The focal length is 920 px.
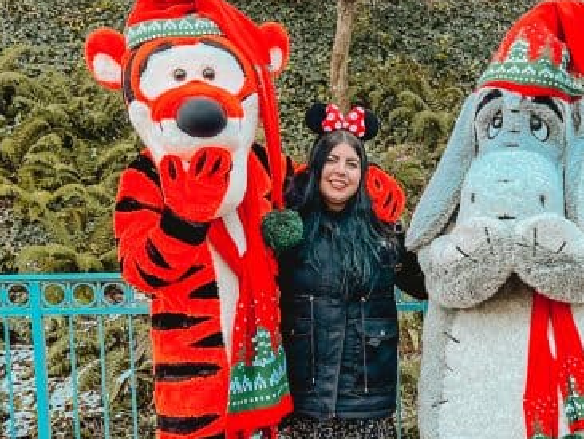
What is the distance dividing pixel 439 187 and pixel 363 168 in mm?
288

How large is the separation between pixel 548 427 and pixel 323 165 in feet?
4.01

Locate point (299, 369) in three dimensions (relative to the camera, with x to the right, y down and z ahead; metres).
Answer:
(0.03, 0.55, 3.37)

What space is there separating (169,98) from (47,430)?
202 cm

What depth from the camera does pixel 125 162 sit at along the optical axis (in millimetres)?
10268

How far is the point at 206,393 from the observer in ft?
10.5

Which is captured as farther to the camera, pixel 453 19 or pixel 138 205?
pixel 453 19

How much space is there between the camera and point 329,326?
3297 millimetres

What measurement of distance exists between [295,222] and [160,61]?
0.70 metres

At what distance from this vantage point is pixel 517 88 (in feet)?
10.6

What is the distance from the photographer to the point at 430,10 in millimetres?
14022

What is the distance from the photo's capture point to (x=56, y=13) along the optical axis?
14.6 m

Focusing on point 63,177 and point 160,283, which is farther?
point 63,177

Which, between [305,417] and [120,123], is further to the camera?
[120,123]

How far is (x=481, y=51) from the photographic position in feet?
42.8

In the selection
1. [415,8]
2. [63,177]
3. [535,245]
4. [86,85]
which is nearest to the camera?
[535,245]

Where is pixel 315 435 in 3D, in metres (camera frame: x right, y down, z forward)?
(0.08, 0.78, 3.30)

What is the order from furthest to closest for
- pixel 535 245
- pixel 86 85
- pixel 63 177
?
1. pixel 86 85
2. pixel 63 177
3. pixel 535 245

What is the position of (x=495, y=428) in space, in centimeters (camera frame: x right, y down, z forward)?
(71, 73, 314)

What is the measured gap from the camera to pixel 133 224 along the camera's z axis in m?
3.25

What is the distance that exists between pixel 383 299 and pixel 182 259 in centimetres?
75

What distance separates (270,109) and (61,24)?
1165cm

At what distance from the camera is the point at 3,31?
13962 mm
